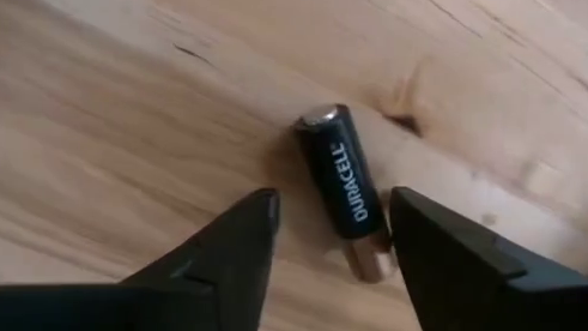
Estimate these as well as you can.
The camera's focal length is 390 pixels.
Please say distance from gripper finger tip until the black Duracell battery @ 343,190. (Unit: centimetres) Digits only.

1.4

